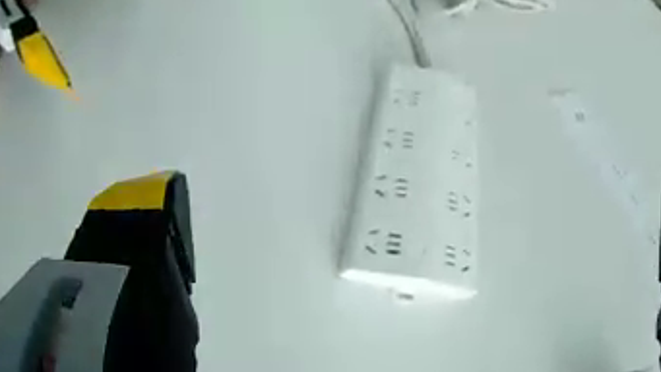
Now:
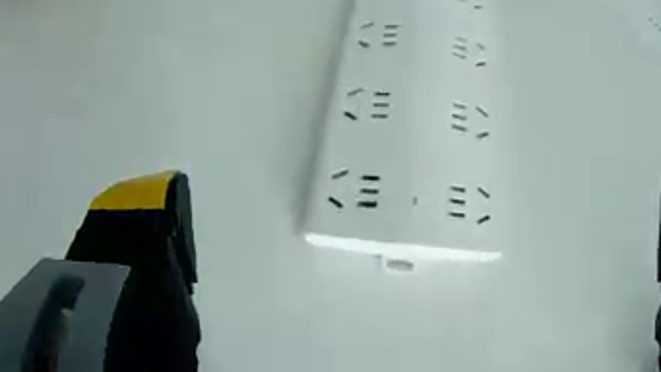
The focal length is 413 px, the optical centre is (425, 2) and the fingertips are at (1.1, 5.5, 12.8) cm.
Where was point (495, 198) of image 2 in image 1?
[474, 256]
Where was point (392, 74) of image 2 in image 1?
[408, 167]
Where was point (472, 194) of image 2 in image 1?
[459, 252]
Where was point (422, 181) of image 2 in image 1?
[428, 240]
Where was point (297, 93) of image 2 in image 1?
[334, 171]
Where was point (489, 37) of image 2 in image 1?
[474, 147]
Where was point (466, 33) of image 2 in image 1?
[458, 142]
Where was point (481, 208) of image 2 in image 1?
[464, 261]
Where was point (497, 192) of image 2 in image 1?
[475, 253]
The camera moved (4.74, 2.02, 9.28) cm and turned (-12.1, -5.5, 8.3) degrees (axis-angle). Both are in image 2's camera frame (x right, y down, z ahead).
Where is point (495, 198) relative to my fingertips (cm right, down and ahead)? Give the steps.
In image 1: (474, 256)
Lens distortion: too large to triangulate
Estimated depth ≈ 17.4 cm
Right of the camera ≈ 3.2 cm
Down from the camera ≈ 9.1 cm
Offset = (right, down, depth) - fingertips = (3.2, 9.1, 17.4) - (1.1, 5.5, 12.8) = (2.1, 3.6, 4.6) cm
Would closing now pinch that exact spot? no
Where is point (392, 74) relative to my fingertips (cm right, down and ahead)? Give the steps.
In image 1: (408, 167)
Lens distortion: small
With the camera's turn undone = (408, 167) rotated by (12.1, 5.5, -8.3) degrees = (464, 71)
Shift in x = 464 - 392 = 72 px
Pixels from centre = 464 - 425 = 39 px
Depth = (focal length · move right - pixels from centre · move ahead) / shift = (413 · 4.74 - 39 · 9.28) / 72 = (1957.62 - 361.92) / 72 = 1595.7 / 72 = 22.2 cm
Right of the camera = (x - centre x) · depth / focal length = (392 - 425) · 22.2 / 413 = -1.8 cm
Down from the camera = (y - centre y) · depth / focal length = (74 - 2) · 22.2 / 413 = 3.9 cm
Offset = (right, down, depth) - fingertips = (-1.8, 3.9, 22.2) - (1.1, 5.5, 12.8) = (-2.9, -1.6, 9.4) cm
Would closing now pinch that exact spot? no
